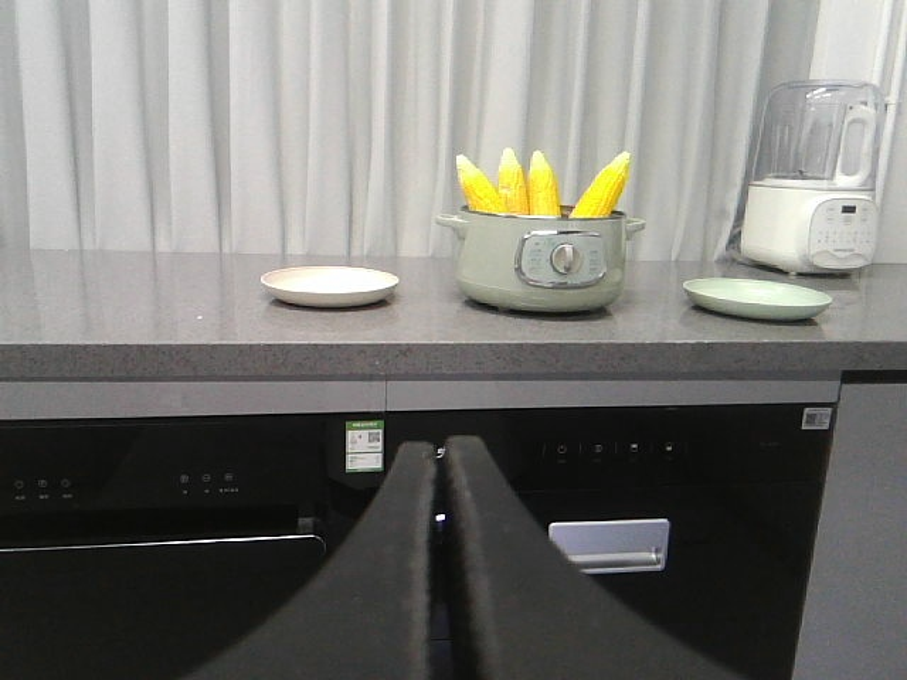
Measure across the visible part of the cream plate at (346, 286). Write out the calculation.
Actual size ≈ 17.7 cm
Edge pixels: (264, 286), (394, 286)
Size in pixels = 394 - 264 = 130 px
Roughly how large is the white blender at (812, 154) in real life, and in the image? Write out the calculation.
Actual size ≈ 37.4 cm
Edge pixels: (806, 270), (817, 81)
Size in pixels = √((817 - 806)² + (270 - 81)²) = 189 px
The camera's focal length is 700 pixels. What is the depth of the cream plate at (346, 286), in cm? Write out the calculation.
Depth = focal length × actual size / size in pixels = 700 × 17.7 / 130 = 95.3 cm
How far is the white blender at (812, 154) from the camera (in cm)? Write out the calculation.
Depth = focal length × actual size / size in pixels = 700 × 37.4 / 189 = 138.5 cm
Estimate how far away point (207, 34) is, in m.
1.30
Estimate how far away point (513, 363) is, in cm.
83.3
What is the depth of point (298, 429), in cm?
82.8
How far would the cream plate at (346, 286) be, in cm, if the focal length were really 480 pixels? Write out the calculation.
Depth = focal length × actual size / size in pixels = 480 × 17.7 / 130 = 65.4 cm
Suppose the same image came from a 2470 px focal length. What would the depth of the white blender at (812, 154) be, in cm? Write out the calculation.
Depth = focal length × actual size / size in pixels = 2470 × 37.4 / 189 = 488.8 cm
